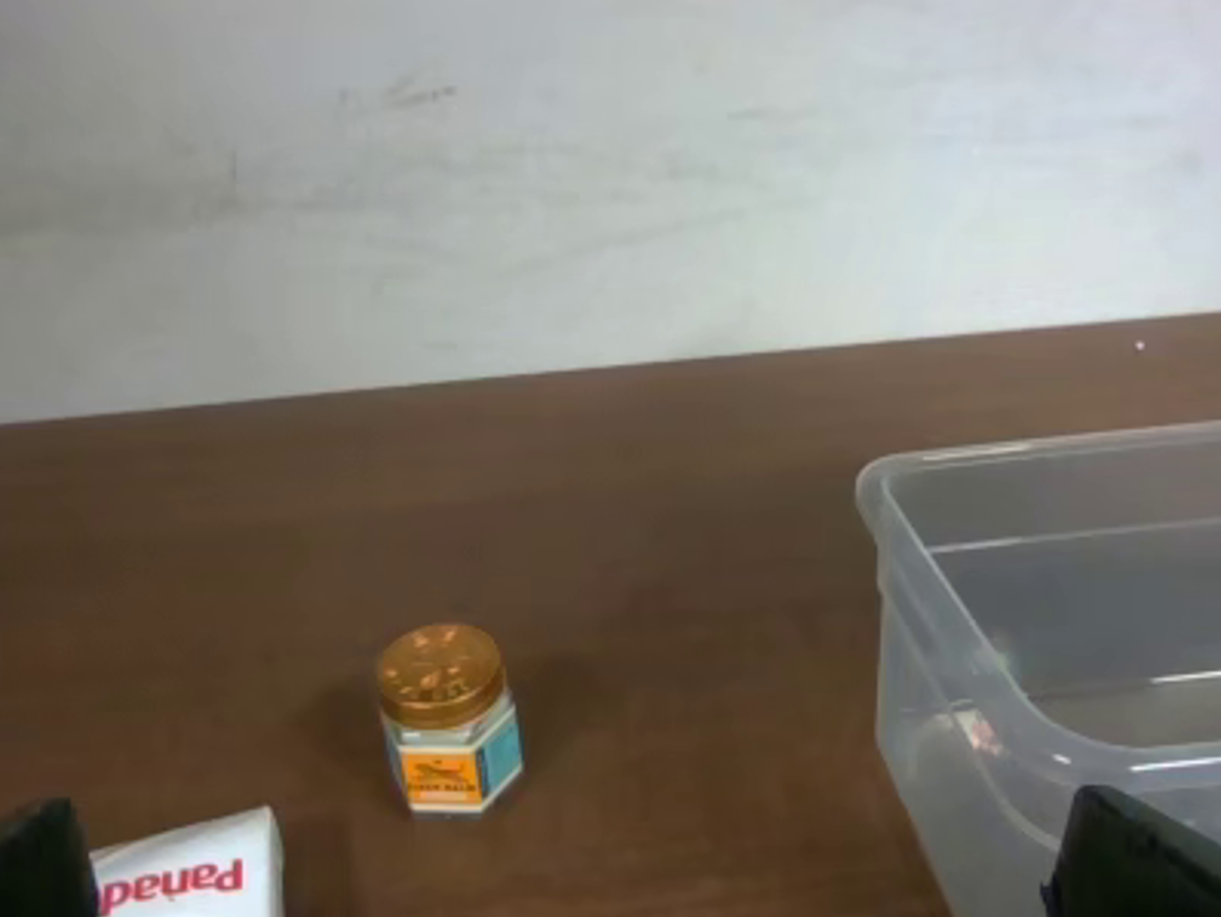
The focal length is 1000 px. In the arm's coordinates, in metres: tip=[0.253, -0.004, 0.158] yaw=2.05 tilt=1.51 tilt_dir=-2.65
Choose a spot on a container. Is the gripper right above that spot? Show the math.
Container: at (1216, 614)
Where the gripper would land: below the image
Offset right in the image ≈ 0.200 m
Offset up in the image ≈ 0.198 m
Image right, in the arm's axes = (cos(yaw), sin(yaw)) = (cos(2.05), sin(2.05)) = (-0.461, 0.887)
Image up, in the arm's axes = (-sin(yaw), cos(yaw)) = (-0.887, -0.461)
Move = offset right * image right + offset up * image up = 0.200 * (-0.461, 0.887) + 0.198 * (-0.887, -0.461) = (-0.268, 0.086) m
New position = tip + move = (0.253, -0.004) + (-0.268, 0.086) = (-0.015, 0.082) m
Length of the move = sqrt((-0.268)^2 + 0.086^2) = 0.281 m
Lined up (within 0.02 m)? 0.281 >= 0.02, so no
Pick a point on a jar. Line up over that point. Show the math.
Jar: at (440, 670)
Where the gripper would land: below the image
Offset right in the image ≈ -0.051 m
Offset up in the image ≈ 0.167 m
Image right, in the arm's axes = (cos(yaw), sin(yaw)) = (cos(2.05), sin(2.05)) = (-0.461, 0.887)
Image up, in the arm's axes = (-sin(yaw), cos(yaw)) = (-0.887, -0.461)
Move = offset right * image right + offset up * image up = -0.051 * (-0.461, 0.887) + 0.167 * (-0.887, -0.461) = (-0.125, -0.122) m
New position = tip + move = (0.253, -0.004) + (-0.125, -0.122) = (0.128, -0.126) m
Length of the move = sqrt((-0.125)^2 + (-0.122)^2) = 0.175 m
Lined up before the move (within 0.02 m)? 0.175 >= 0.02, so no
